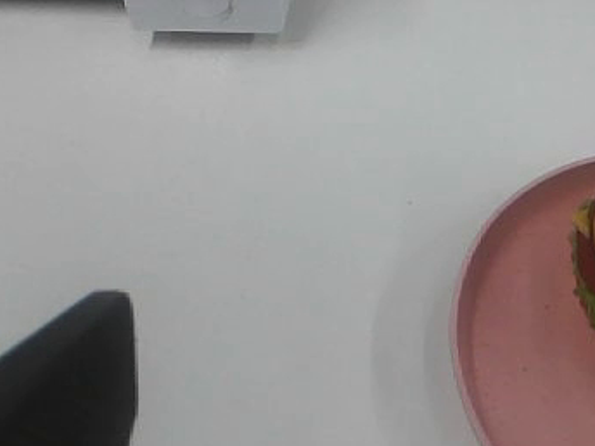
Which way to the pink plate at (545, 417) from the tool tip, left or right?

Should be right.

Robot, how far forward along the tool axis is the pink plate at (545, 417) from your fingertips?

Estimated 7.3 in.

